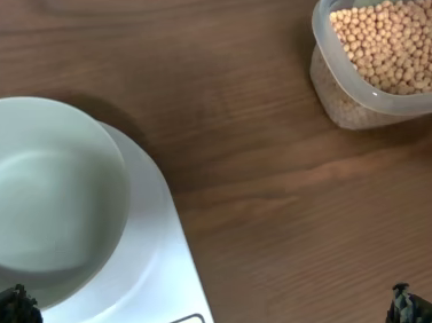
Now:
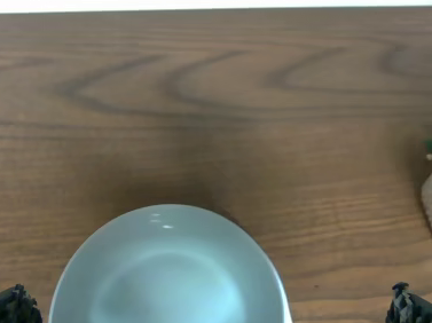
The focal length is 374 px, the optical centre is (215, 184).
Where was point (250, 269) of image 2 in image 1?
[105, 153]
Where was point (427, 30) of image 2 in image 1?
out of view
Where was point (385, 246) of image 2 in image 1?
[276, 128]
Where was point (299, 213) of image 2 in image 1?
[186, 109]
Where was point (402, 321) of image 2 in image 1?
on the gripper
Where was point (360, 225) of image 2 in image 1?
[249, 111]
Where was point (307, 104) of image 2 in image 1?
[190, 1]
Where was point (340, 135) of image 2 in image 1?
[226, 27]
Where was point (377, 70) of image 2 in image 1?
out of view
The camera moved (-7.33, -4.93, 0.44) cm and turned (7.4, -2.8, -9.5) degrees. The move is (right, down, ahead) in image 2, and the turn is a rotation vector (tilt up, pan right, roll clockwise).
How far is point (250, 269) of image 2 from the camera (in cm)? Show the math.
Same point in image 1: (105, 153)
Lens distortion: small
With the camera's turn undone = (105, 153) rotated by (-7.4, 2.8, 9.5) degrees = (128, 185)
Parallax in x = 128 - 250 = -122 px
Pixels from centre = 128 - 215 = -87 px
Depth = (focal length * move right - pixels from centre * move ahead) / parallax = (374 * (-7.33) - (-87) * 0.44) / (-122) = (-2741.42 - (-38.28)) / (-122) = -2703.14 / (-122) = 22.2 cm
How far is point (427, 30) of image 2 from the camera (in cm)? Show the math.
Same point in image 1: out of view, so can't triangulate
Estimated depth ≈ 45.1 cm
